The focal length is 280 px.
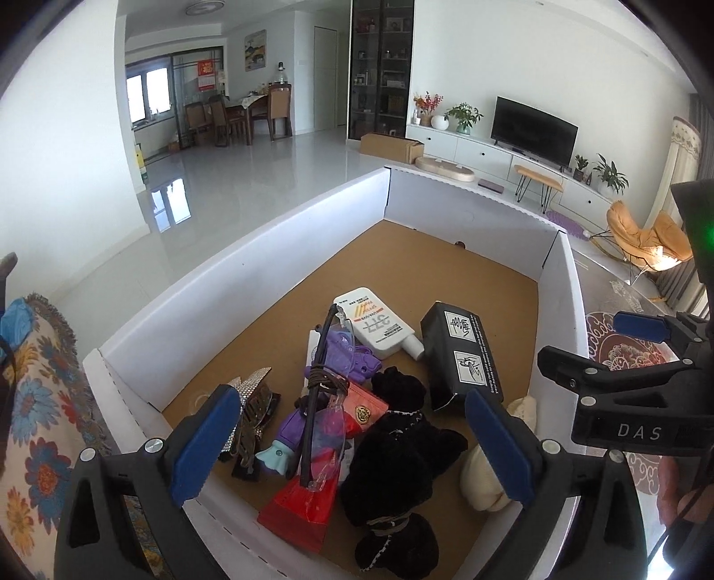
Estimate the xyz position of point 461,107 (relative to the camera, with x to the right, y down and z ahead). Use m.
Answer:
(1.167, -2.105, 2.131)

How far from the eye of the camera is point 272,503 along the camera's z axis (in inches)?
4.95

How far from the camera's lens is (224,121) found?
3089 mm

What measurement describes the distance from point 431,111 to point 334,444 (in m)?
3.28

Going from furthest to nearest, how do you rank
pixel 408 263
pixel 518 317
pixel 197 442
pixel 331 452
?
1. pixel 408 263
2. pixel 518 317
3. pixel 331 452
4. pixel 197 442

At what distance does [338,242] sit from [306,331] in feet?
0.48

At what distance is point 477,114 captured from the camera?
2.09m

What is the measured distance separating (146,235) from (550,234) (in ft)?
6.72

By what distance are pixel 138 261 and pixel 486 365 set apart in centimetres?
178.2

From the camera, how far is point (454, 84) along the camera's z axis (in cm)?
200.8

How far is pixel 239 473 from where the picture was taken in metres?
0.16

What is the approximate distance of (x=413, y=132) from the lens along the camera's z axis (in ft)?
8.31

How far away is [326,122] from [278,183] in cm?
263.0

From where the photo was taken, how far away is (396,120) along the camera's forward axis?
8.466 ft

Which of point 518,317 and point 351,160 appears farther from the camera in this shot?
point 351,160

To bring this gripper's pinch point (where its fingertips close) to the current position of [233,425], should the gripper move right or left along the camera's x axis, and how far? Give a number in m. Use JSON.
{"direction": "left", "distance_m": 0.044}

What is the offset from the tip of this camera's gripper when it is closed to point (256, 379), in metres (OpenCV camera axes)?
(-0.067, 0.017, 0.055)

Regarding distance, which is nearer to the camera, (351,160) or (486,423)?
(486,423)

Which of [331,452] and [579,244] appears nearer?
[331,452]

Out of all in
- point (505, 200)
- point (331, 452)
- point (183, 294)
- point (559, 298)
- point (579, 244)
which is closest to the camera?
point (331, 452)

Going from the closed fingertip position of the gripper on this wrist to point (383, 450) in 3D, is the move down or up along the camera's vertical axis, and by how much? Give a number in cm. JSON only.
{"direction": "down", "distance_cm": 5.0}

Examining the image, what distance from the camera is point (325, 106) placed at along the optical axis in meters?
3.56

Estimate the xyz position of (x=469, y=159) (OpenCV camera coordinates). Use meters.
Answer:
(1.241, -1.545, 2.346)

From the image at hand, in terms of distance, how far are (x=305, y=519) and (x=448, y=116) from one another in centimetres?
322.7

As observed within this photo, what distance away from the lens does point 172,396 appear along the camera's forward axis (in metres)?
0.20

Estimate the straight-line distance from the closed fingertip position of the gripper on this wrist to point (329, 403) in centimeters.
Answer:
4.3

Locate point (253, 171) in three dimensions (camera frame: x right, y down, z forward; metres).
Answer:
(-0.947, -1.347, 2.341)
